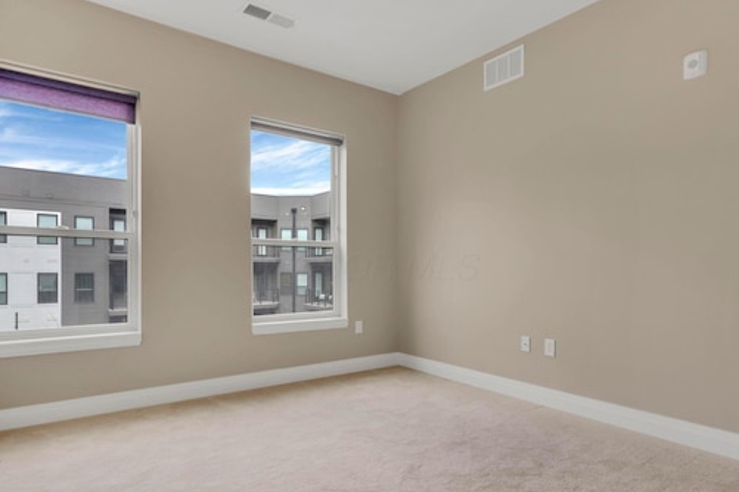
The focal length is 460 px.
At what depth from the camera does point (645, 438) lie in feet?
8.82

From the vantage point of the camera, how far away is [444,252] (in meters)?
4.33

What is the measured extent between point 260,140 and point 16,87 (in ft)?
5.57

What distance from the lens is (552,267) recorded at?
11.1ft

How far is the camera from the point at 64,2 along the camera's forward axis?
3.24 meters

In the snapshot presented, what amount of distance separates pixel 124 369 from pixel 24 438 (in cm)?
69

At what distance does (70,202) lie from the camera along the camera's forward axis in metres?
3.35

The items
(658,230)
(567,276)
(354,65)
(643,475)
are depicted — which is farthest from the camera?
(354,65)

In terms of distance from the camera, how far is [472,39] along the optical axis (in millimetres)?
3774

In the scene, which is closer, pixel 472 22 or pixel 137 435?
pixel 137 435

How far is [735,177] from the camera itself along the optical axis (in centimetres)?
247

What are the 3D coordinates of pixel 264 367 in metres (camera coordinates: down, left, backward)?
(1.06, 0.90, -3.97)

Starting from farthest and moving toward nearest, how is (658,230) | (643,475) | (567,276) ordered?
(567,276) > (658,230) > (643,475)

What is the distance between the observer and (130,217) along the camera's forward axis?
3559mm

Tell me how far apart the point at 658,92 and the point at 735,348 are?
62.1 inches

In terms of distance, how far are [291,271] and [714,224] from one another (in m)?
3.27

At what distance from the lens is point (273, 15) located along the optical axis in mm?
3472

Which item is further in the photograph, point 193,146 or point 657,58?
point 193,146

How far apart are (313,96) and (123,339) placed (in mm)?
2616

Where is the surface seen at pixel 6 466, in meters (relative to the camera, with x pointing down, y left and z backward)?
(1.14, 1.87, -2.40)

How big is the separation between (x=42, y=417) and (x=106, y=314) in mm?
759

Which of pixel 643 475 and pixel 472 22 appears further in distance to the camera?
pixel 472 22

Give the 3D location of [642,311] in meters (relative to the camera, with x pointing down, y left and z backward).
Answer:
(0.42, -1.73, -2.84)
